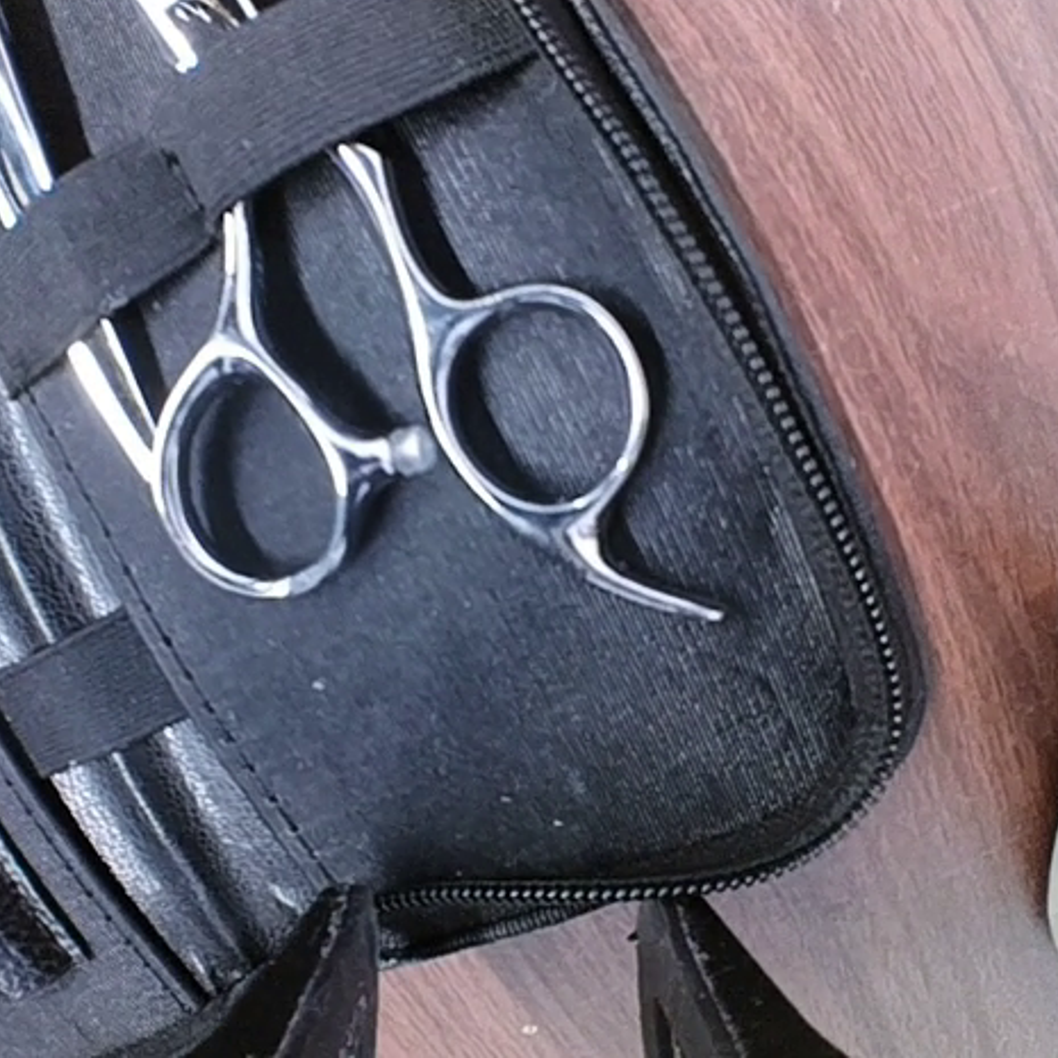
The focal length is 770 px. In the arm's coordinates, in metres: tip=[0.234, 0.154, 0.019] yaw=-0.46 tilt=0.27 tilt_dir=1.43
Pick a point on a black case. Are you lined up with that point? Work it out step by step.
Black case: pixel (490, 745)
Going straight down, the gripper lands at: (506, 914)
Offset right in the image ≈ -0.001 m
Offset up in the image ≈ 0.025 m
Image right, in the arm's axes = (cos(yaw), sin(yaw)) = (cos(-0.46), sin(-0.46)) = (0.896, -0.444)
Image up, in the arm's axes = (-sin(yaw), cos(yaw)) = (0.444, 0.896)
Move = offset right × image right + offset up × image up = -0.001 × (0.896, -0.444) + 0.025 × (0.444, 0.896) = (0.010, 0.023) m
Goal = tip + move = (0.234, 0.154) + (0.010, 0.023) = (0.244, 0.177) m
Length of the move = √(0.010² + 0.023²) = 0.025 m
Lined up (within 0.02 m)? 0.025 ≥ 0.02, so no
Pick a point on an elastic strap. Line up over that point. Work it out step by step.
Elastic strap: pixel (378, 44)
Going straight down, the gripper lands at: (506, 914)
Offset right in the image ≈ -0.011 m
Offset up in the image ≈ 0.105 m
Image right, in the arm's axes = (cos(yaw), sin(yaw)) = (cos(-0.46), sin(-0.46)) = (0.896, -0.444)
Image up, in the arm's axes = (-sin(yaw), cos(yaw)) = (0.444, 0.896)
Move = offset right × image right + offset up × image up = -0.011 × (0.896, -0.444) + 0.105 × (0.444, 0.896) = (0.037, 0.099) m
Goal = tip + move = (0.234, 0.154) + (0.037, 0.099) = (0.271, 0.253) m
Length of the move = √(0.037² + 0.099²) = 0.106 m
Lined up before moving (within 0.02 m)? 0.106 ≥ 0.02, so no
